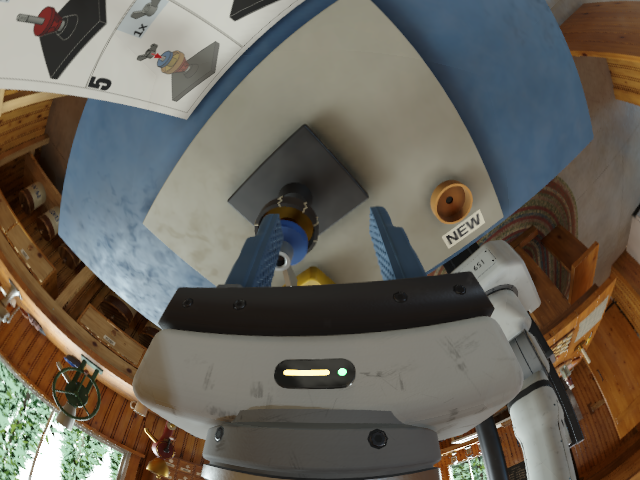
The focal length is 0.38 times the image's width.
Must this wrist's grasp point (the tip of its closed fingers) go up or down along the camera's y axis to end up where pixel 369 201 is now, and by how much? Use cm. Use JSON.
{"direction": "up", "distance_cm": 3.5}

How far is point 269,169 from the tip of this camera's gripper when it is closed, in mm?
124

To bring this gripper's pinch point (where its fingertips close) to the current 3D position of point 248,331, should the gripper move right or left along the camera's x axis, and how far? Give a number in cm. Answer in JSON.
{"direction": "left", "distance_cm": 2.4}

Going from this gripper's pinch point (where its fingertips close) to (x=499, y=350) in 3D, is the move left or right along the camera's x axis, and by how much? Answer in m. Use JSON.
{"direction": "right", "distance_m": 0.043}

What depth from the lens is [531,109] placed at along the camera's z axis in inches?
8.32

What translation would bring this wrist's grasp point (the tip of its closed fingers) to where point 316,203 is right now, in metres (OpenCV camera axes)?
(-0.008, -0.030, 0.109)

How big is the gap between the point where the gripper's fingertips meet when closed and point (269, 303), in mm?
98

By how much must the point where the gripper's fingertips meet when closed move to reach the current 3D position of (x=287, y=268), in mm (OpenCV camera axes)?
(-27, 33, 12)

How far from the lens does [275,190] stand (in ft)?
0.868

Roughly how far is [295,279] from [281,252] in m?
0.027

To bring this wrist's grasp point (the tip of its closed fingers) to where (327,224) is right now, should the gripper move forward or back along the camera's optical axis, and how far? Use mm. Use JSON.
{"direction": "forward", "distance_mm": 123}

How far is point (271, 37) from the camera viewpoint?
0.641 ft

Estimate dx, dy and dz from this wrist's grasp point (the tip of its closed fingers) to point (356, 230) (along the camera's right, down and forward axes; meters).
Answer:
(0.044, -0.001, 0.148)

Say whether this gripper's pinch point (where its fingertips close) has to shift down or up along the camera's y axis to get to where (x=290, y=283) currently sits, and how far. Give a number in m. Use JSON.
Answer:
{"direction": "down", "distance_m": 0.043}

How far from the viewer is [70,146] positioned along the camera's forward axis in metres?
0.969

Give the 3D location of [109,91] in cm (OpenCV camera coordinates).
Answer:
(-19.3, -13.6, 13.1)

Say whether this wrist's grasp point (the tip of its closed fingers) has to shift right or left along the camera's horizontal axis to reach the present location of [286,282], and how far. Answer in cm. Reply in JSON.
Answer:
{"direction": "left", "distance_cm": 2.8}

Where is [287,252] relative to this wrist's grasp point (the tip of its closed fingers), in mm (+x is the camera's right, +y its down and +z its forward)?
(-27, 21, 8)

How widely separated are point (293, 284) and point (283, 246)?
0.029 m
